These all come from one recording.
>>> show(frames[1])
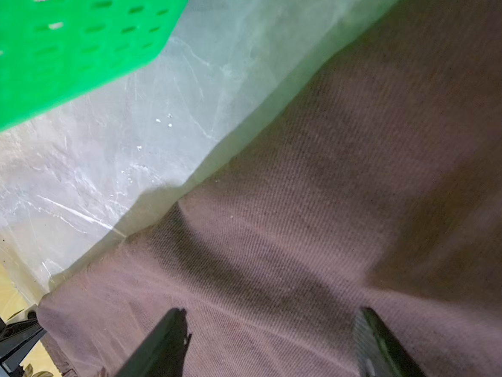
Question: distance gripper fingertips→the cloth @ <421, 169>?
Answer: The cloth @ <421, 169> sits 0.068 m from the gripper's fingertips.

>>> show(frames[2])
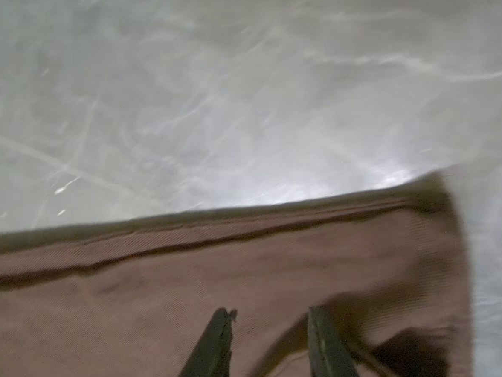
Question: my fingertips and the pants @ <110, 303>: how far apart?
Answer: The gap from the gripper tips to the pants @ <110, 303> is around 0.161 m.

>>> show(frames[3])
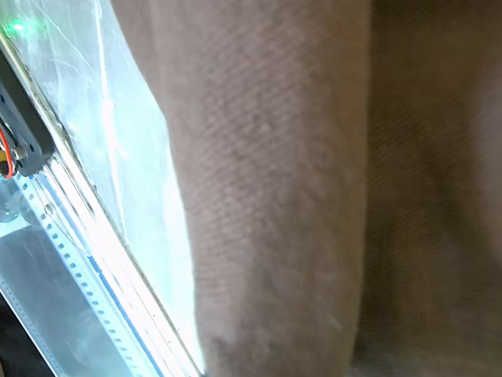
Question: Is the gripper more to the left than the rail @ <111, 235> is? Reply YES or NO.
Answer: NO

